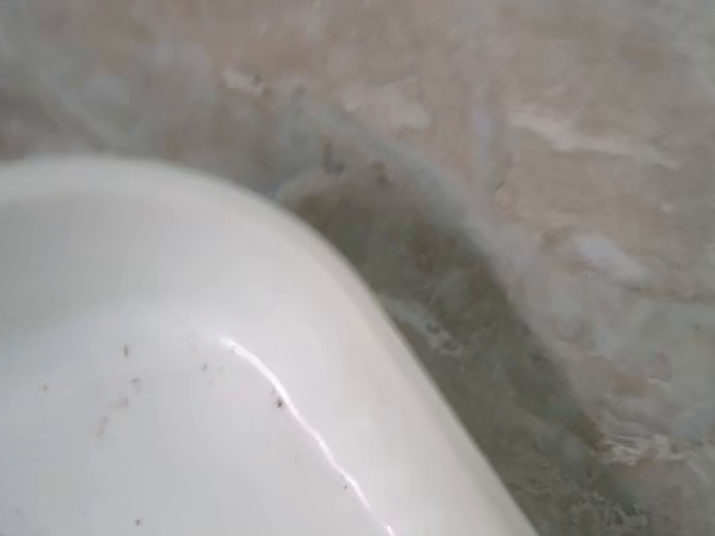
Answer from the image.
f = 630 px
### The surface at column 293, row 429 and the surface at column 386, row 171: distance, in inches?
3.1

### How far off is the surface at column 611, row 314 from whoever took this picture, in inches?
8.6

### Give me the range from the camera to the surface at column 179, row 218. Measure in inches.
7.1

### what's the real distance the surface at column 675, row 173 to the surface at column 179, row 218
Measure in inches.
7.0

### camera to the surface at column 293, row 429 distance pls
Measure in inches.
7.3

